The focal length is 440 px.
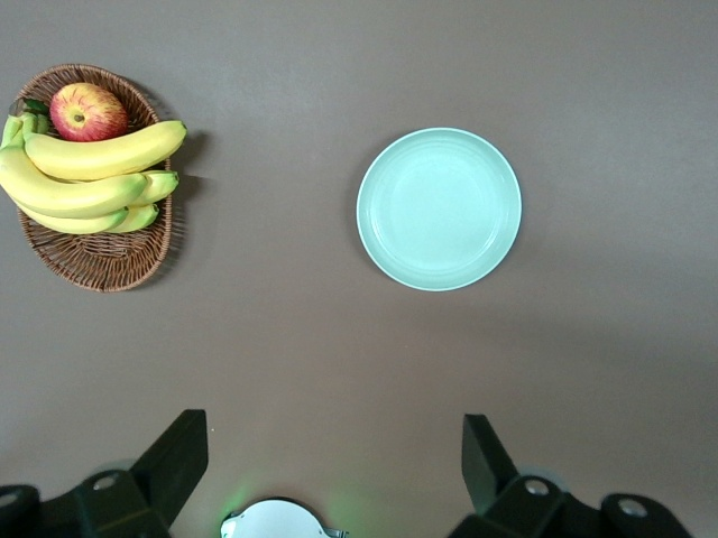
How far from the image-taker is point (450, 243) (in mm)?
556

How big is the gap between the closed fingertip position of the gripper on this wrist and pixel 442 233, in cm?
42.2

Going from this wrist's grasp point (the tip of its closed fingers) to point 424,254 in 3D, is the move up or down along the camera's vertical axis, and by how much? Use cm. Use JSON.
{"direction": "up", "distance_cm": 8.7}

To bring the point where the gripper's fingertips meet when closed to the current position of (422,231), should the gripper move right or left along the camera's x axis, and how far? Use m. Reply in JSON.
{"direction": "right", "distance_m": 0.087}

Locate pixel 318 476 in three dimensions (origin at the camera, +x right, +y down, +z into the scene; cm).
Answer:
(-6.8, 31.2, 66.5)

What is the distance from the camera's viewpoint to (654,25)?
1.602 ft

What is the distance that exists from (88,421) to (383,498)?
1.543ft

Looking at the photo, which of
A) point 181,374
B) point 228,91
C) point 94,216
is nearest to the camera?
point 94,216

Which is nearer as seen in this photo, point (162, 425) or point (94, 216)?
point (94, 216)

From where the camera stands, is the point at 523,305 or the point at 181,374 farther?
the point at 181,374

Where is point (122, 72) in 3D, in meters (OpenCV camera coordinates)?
(-0.297, -0.250, 0.534)

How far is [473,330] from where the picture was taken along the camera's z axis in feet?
1.936

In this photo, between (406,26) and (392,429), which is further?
(392,429)

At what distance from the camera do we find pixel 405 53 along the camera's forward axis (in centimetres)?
51.0

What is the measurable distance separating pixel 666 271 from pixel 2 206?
0.887 m

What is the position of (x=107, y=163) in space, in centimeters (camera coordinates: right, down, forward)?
(-28.3, -12.3, 47.9)

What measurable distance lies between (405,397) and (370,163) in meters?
0.329

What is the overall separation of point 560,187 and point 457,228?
0.136m

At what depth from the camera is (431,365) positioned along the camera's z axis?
1.991 ft

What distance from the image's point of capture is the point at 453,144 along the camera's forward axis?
52.4 centimetres

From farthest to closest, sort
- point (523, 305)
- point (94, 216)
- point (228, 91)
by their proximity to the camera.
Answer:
point (523, 305)
point (228, 91)
point (94, 216)

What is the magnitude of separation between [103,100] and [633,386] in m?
0.764

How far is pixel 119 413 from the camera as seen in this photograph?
25.89 inches

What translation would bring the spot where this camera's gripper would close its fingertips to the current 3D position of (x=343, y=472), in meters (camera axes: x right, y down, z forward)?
(-0.018, 0.241, 0.496)

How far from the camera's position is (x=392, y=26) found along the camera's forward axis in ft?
1.653

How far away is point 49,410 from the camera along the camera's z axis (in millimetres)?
664

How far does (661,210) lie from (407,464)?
48.9 centimetres
